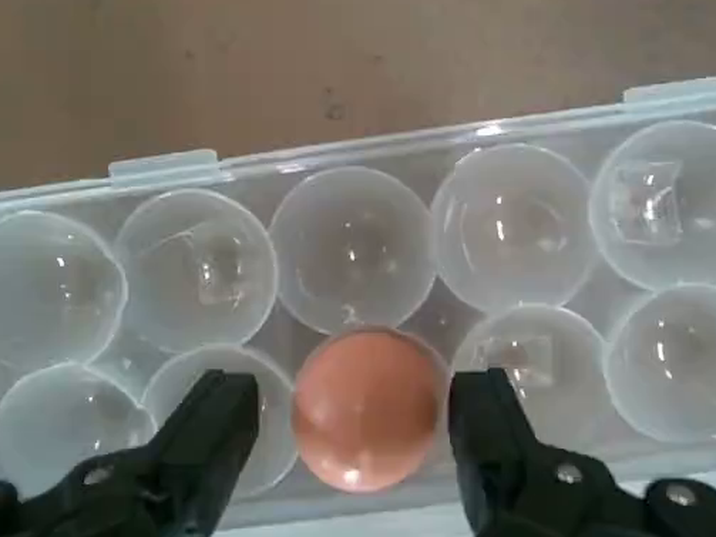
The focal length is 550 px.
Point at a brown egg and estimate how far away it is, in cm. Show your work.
Position in the image: (369, 390)
Edges: (346, 490), (383, 331)
Size in the image = √((383 - 346)² + (490 - 331)²) = 163 px
Physical size ≈ 4.3 cm
Depth = focal length × physical size / size in the image = 550 × 4.3 / 163 = 14.5 cm
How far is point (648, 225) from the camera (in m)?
0.171
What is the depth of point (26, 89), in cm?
18.7
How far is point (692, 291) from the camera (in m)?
0.166
